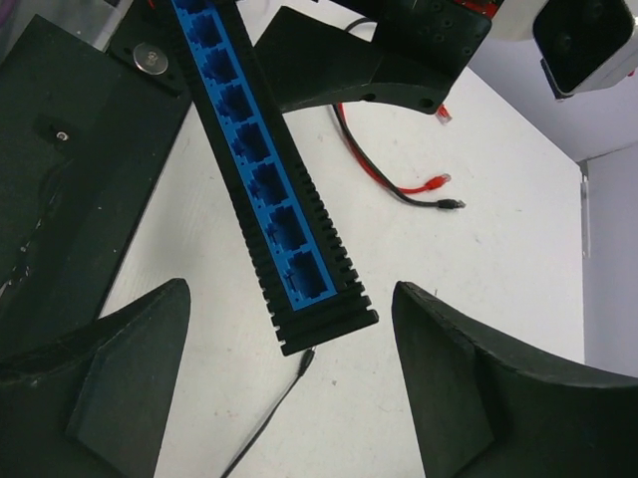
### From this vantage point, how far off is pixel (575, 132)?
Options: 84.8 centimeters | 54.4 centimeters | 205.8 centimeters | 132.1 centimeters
84.8 centimeters

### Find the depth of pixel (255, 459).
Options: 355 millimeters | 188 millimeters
355 millimeters

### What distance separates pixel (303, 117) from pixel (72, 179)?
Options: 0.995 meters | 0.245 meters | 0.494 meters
0.245 meters

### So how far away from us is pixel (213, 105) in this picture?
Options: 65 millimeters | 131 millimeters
131 millimeters

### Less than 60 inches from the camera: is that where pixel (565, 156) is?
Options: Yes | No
Yes

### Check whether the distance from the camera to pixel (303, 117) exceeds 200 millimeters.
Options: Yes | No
Yes

